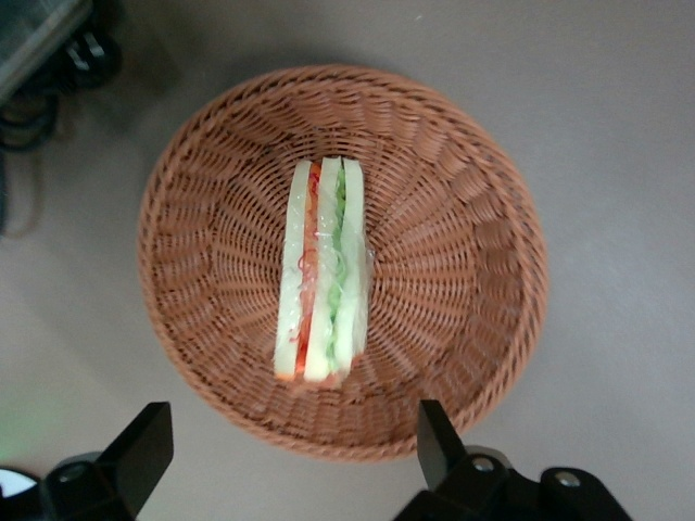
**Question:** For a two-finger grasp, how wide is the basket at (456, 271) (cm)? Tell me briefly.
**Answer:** It measures about 28.1 cm.

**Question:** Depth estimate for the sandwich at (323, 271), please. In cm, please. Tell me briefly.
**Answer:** I'd estimate 24.8 cm.

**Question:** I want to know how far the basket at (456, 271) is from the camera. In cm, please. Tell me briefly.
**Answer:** Somewhere near 31.5 cm.

